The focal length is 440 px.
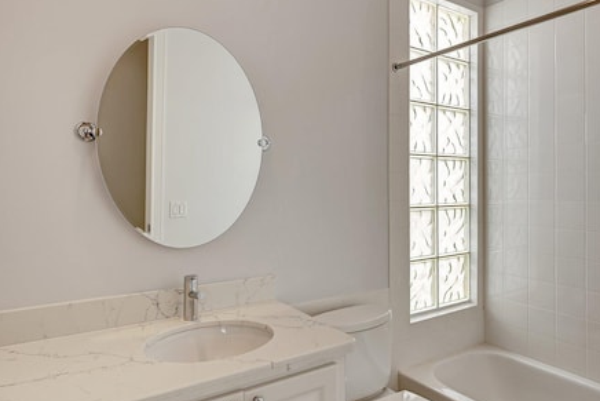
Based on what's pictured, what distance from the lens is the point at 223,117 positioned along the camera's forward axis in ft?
5.15

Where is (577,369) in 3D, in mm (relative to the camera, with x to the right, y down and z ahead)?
(1294, 788, 2005)

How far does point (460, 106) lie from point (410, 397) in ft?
4.91

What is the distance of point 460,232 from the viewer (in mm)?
2384

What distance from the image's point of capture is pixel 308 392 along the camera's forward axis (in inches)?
46.2

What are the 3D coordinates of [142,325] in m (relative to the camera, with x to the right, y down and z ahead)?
(-0.49, 0.39, 1.40)

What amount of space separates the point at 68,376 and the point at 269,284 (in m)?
0.76

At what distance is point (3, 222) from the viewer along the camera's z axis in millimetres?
1253

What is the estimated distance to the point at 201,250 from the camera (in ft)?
5.07

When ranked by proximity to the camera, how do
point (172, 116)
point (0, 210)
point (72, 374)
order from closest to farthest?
point (72, 374), point (0, 210), point (172, 116)

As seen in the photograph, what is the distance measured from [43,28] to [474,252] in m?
2.15

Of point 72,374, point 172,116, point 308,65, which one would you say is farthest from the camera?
point 308,65

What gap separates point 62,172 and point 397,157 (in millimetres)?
1339

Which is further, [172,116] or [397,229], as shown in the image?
[397,229]

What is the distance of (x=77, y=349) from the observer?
3.97ft

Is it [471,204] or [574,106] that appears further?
[471,204]

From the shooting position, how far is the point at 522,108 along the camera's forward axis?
7.17 ft

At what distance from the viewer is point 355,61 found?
1.89 metres

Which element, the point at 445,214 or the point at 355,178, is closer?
the point at 355,178

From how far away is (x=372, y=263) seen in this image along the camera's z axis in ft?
6.45

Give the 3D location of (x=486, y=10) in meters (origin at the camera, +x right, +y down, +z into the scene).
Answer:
(1.02, -1.04, 2.37)

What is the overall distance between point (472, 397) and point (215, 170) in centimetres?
174

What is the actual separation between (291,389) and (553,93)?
183cm
